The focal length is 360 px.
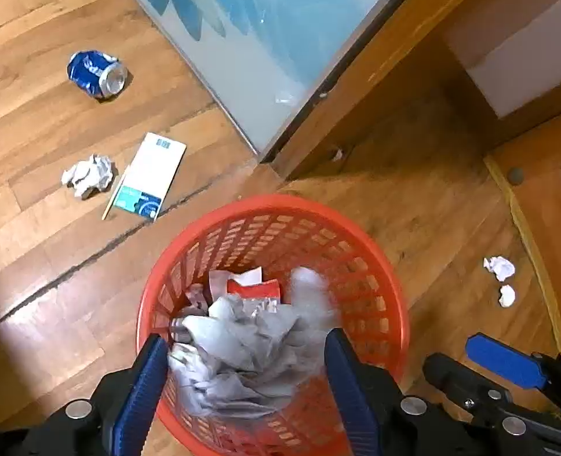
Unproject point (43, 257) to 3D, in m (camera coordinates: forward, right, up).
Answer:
(0.456, -0.359, -0.039)

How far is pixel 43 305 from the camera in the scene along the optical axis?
0.439 m

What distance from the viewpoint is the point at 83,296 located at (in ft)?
1.531

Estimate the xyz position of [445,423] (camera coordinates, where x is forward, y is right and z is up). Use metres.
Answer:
(0.072, 0.042, -0.047)

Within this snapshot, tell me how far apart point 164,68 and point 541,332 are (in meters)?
1.233

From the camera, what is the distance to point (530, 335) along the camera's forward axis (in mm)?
832

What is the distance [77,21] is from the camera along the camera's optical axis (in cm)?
56.7

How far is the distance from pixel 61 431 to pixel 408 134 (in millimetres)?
859

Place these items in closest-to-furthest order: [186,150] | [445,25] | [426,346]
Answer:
1. [445,25]
2. [186,150]
3. [426,346]

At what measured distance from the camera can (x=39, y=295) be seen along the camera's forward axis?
1.443 feet

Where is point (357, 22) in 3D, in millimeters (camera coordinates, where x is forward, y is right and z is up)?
(320, 84, 213)

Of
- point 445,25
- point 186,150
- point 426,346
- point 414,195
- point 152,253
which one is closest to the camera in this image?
point 445,25

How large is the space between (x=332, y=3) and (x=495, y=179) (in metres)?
0.801

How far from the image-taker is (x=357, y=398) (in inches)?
3.49

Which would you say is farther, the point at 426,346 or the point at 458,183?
the point at 458,183

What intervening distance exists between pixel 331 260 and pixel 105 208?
35.3 centimetres

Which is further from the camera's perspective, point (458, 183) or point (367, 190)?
point (458, 183)

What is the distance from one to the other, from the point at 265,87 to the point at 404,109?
18.08 inches

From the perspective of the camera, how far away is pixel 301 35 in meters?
0.389

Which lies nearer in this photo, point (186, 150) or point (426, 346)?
point (186, 150)

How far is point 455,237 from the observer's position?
2.531ft

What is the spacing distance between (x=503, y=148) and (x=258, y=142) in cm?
69.5

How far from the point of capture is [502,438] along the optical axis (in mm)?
63
